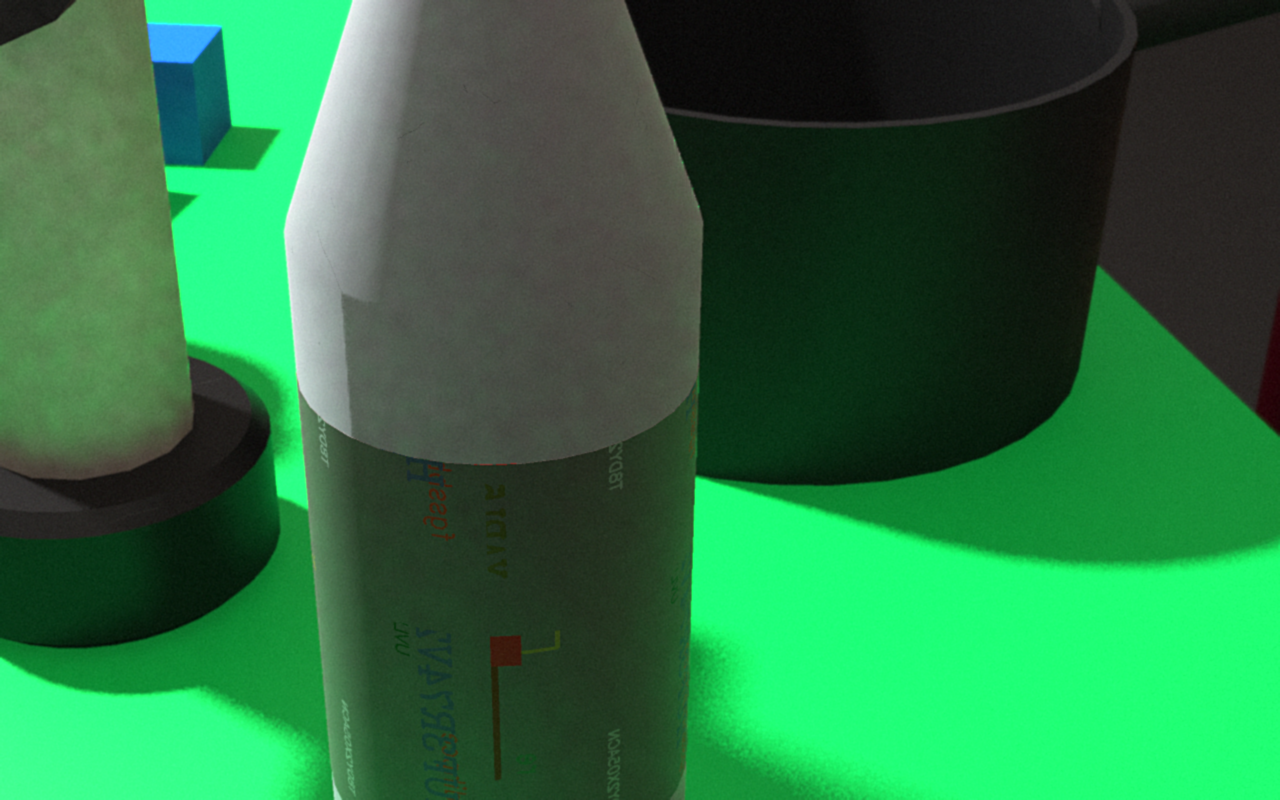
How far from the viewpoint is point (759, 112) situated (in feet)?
1.959

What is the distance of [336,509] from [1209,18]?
331 mm

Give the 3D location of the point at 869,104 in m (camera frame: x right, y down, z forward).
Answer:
(0.070, -0.090, 0.590)

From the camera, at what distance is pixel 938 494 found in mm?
471

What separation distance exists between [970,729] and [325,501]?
0.551 feet

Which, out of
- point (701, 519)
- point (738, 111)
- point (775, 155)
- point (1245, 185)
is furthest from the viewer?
point (1245, 185)

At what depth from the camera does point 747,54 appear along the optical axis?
1.929ft

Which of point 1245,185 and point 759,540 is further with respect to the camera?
point 1245,185

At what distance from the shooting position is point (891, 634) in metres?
0.422

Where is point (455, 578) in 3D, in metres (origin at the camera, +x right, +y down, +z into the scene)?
(-0.026, 0.025, 0.274)

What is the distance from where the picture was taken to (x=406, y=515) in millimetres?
271

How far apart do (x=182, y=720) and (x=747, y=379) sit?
0.153 metres

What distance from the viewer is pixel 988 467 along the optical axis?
1.581 ft

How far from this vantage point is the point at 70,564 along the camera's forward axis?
1.307ft

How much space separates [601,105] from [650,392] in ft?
0.136

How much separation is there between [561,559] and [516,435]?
2.2 cm

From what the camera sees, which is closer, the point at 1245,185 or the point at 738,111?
the point at 738,111

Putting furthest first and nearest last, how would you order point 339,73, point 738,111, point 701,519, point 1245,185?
point 1245,185
point 738,111
point 701,519
point 339,73

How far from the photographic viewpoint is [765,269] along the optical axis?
0.443 metres

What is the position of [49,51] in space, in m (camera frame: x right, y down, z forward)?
(-0.111, -0.066, 0.362)

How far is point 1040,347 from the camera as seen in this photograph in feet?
1.580

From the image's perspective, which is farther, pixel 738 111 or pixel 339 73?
pixel 738 111

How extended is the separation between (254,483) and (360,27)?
0.613 feet
